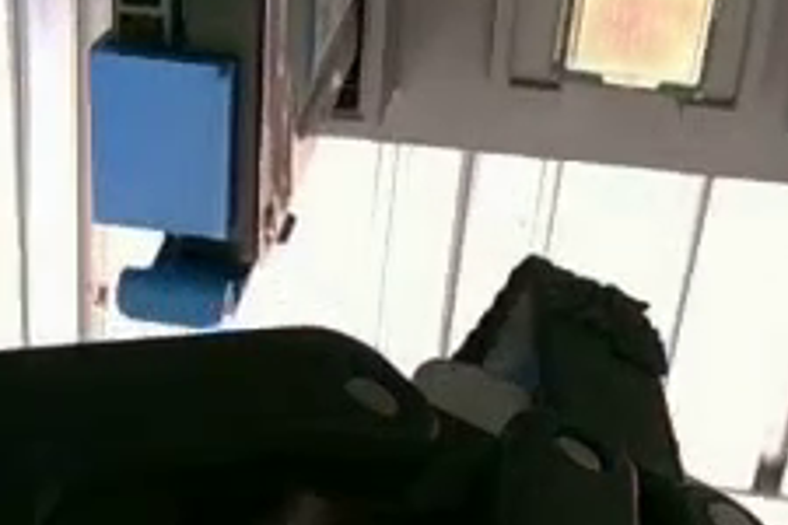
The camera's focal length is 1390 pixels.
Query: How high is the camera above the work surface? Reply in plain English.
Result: It's 13.9 inches up.
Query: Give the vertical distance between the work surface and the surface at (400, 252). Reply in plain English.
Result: It's 0.0 inches up.
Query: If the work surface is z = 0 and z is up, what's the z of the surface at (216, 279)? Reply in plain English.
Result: It's 6.3 inches up.
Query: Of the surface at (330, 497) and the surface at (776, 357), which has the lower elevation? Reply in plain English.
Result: The surface at (776, 357) is lower.
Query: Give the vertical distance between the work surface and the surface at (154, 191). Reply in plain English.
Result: It's 6.3 inches up.
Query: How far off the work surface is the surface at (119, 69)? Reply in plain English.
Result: Its height is 6.3 inches.
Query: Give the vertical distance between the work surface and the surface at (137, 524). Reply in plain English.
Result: Its height is 10.7 inches.
